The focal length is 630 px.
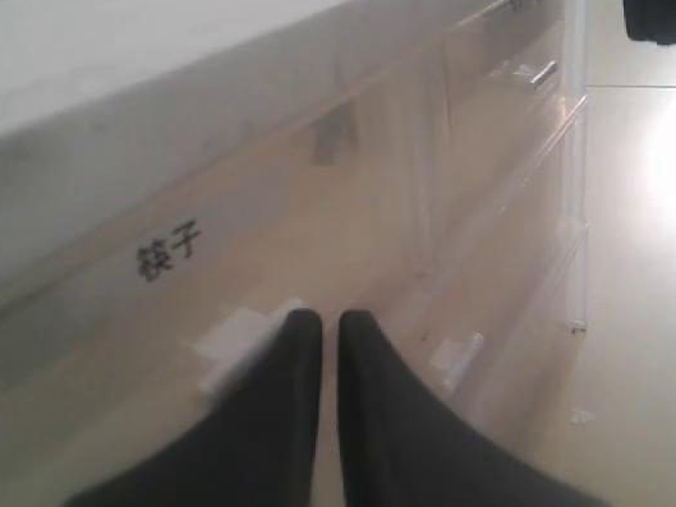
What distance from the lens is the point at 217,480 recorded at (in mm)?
62

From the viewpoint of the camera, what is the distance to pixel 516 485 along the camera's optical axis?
6.3 centimetres

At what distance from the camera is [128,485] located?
6.1 centimetres

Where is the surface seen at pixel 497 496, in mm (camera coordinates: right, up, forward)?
(15, -22, 60)

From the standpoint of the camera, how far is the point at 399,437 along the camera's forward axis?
7.4cm

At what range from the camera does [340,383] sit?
102 millimetres

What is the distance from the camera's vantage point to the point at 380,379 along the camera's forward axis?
0.090 meters

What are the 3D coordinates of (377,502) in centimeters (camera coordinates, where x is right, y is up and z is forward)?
(0.4, -2.3, 5.9)

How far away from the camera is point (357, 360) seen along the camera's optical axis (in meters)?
0.096

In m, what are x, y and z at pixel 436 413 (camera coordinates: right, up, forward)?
(0.013, -0.020, 0.082)

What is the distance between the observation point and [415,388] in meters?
0.088

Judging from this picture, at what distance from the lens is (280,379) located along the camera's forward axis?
0.089 m
